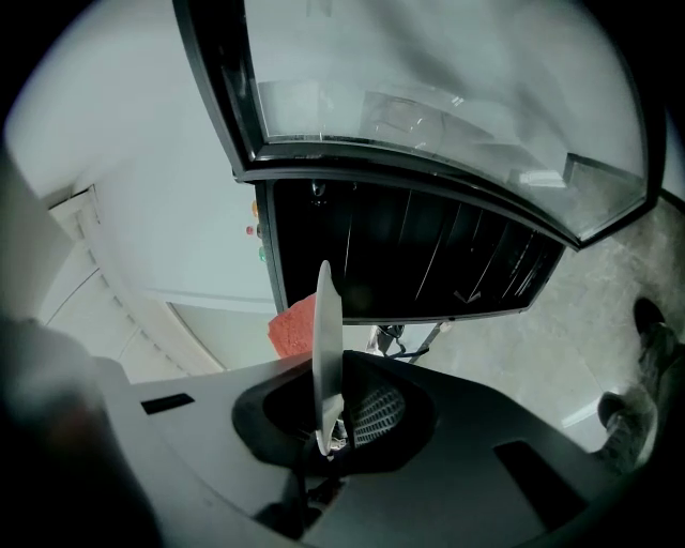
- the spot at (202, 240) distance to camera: 23.4 inches
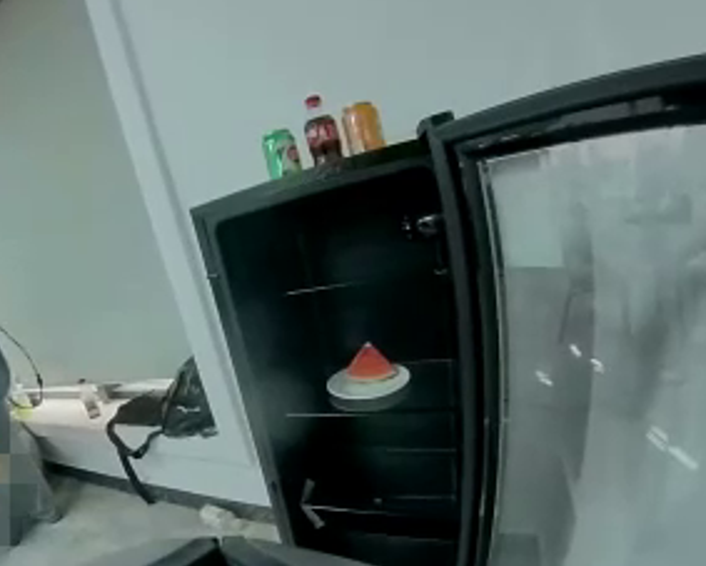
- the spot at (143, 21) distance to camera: 34.1 inches
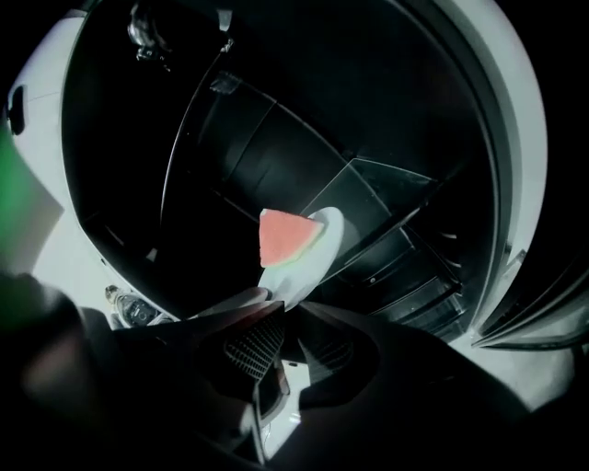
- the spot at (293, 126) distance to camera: 10.2 inches
